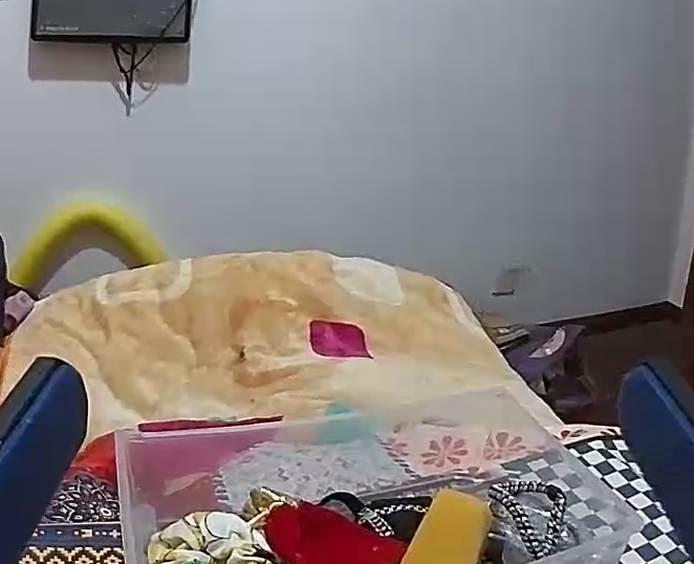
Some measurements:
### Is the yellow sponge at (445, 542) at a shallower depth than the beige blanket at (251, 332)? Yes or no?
yes

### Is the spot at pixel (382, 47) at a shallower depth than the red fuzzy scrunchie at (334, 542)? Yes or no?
no

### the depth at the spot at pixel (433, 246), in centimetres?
195.9 cm

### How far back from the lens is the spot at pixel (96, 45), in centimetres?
143.6 cm

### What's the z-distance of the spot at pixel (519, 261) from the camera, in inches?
82.7 in

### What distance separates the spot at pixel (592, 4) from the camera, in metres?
1.875 m

